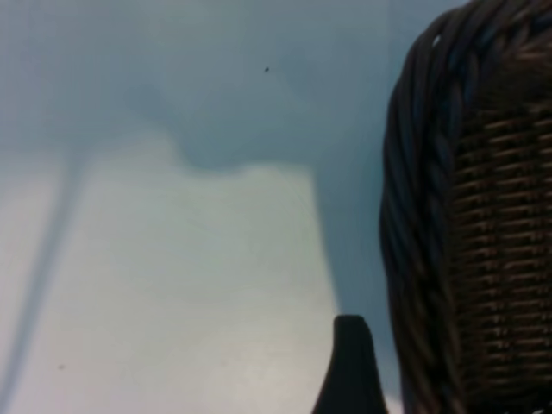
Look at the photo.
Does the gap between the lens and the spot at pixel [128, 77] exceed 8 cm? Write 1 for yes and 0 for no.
1

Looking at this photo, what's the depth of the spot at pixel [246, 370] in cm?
20.1 cm

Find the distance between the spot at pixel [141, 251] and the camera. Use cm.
19.0 cm

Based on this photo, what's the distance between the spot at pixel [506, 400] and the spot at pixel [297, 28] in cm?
19.5 cm

